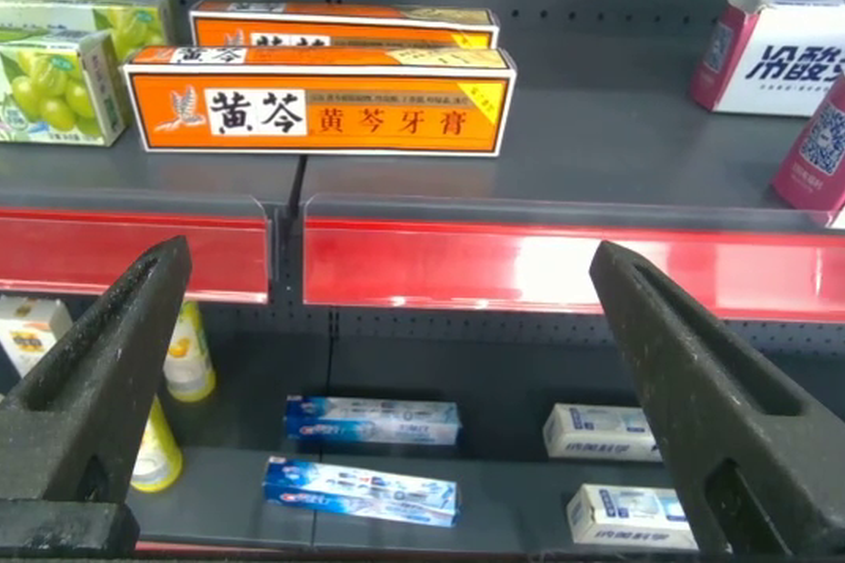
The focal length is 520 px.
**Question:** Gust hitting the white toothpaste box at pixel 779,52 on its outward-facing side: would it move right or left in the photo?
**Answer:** left

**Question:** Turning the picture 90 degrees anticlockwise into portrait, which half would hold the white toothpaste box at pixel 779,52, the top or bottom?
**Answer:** top

